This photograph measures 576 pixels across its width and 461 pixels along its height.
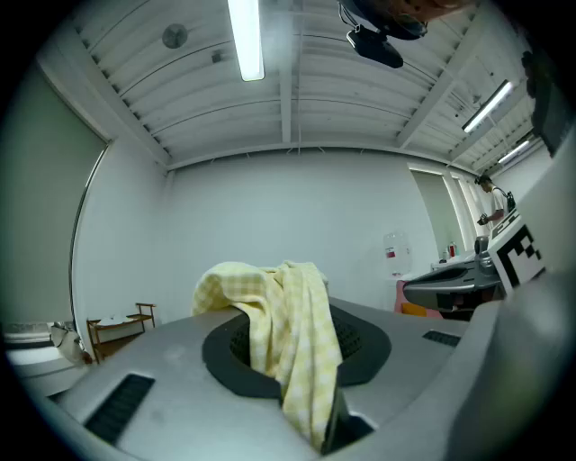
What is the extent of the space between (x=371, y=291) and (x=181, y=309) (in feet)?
7.157

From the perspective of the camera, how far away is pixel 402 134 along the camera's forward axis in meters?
1.526

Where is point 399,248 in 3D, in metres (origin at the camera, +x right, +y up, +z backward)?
(1.108, -0.198, -1.154)

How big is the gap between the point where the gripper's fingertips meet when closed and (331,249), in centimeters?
141.0

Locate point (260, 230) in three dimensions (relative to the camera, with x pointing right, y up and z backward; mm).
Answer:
(-321, -16, -1474)

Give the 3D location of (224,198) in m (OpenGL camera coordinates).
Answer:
(-0.807, 0.385, -1.570)

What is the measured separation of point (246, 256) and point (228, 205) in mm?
653

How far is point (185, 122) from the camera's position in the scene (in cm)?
117.0

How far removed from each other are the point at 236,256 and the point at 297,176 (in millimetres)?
1223

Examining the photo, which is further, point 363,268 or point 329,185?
point 329,185

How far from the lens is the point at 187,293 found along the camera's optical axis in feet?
4.095

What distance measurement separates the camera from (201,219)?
1.487 meters

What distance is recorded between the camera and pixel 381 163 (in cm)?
179.8

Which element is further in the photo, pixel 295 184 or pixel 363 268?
pixel 295 184

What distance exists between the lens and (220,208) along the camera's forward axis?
1533 millimetres

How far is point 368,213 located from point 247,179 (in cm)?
158.9

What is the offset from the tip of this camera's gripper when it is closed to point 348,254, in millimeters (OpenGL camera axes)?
(645, -222, -1313)

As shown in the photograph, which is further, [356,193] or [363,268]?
[356,193]

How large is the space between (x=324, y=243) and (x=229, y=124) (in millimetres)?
1864

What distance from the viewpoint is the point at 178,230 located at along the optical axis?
1.439 meters

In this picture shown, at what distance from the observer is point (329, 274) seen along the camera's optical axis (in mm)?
1365

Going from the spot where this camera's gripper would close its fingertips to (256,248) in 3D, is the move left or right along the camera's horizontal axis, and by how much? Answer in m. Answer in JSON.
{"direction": "left", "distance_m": 0.367}

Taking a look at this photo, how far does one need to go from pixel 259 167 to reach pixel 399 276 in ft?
6.783

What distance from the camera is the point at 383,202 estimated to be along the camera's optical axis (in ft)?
5.273

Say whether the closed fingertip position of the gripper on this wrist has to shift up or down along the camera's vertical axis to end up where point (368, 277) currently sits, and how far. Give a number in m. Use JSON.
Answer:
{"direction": "down", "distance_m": 0.488}
